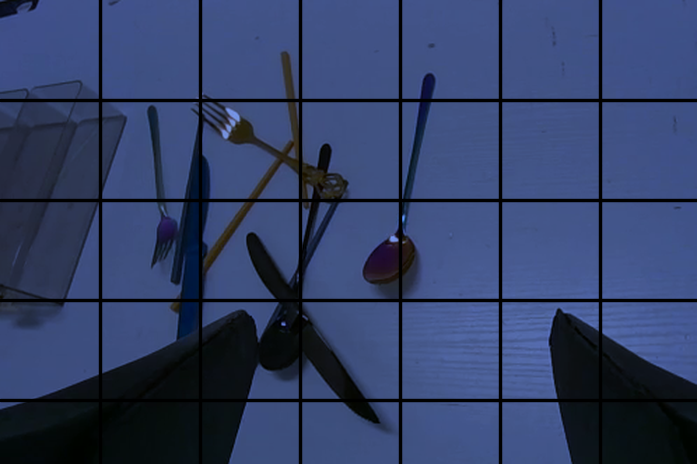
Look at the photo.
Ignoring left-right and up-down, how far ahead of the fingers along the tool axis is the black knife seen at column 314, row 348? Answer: about 0.132 metres
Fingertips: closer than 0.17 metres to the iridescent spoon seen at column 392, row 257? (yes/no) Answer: no
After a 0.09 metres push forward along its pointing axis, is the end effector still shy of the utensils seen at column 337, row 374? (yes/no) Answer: yes
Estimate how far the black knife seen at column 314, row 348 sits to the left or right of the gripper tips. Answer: left by 0.080 metres
